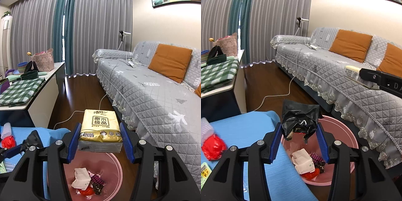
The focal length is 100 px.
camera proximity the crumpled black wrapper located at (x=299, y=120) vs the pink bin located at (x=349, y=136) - The crumpled black wrapper.
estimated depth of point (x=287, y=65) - 111.3 centimetres.
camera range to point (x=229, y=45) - 47.9 centimetres.
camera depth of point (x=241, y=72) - 51.4 centimetres.
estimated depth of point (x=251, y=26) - 126.2 centimetres.
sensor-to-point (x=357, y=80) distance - 15.0 centimetres.
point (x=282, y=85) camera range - 106.1 centimetres.
